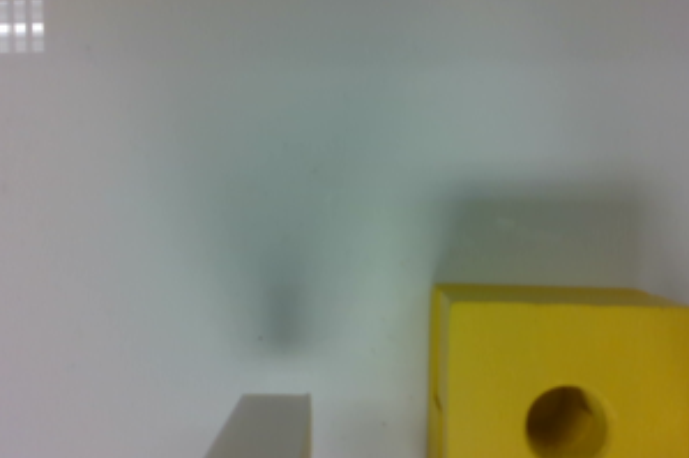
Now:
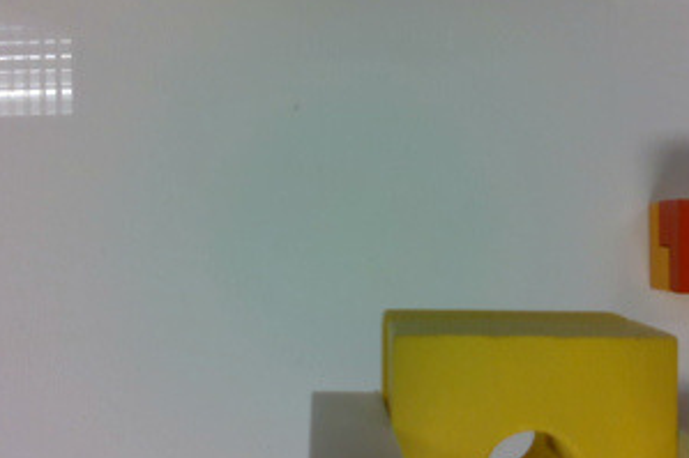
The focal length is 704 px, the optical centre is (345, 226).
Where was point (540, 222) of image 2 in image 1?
out of view
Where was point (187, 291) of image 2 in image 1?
[95, 30]
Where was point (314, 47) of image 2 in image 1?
out of view
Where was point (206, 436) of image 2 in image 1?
[136, 314]
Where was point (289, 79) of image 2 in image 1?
out of view
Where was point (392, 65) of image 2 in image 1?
out of view
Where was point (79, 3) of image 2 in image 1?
out of view
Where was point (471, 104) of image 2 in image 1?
out of view
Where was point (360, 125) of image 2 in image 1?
out of view
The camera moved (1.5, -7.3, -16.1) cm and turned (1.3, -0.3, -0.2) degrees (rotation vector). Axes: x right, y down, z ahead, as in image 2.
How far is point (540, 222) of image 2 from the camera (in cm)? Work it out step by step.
In image 1: out of view, so can't triangulate
Depth by eye ≈ 32.9 cm
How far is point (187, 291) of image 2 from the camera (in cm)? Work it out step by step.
In image 1: (95, 30)
Lens distortion: small
Without the rotation = (95, 30) rotated by (-1.3, 0.3, 0.2) degrees = (101, 47)
Shift in y = 47 − 291 = -244 px
Pixels from centre = 47 − 226 = -179 px
Depth = (focal length × move down − pixels from centre × move ahead) ÷ shift = (704 × (-7.3) − (-179) × (-16.1)) ÷ (-244) = (-5139.2 − 2881.9) ÷ (-244) = -8021.1 ÷ (-244) = 32.9 cm
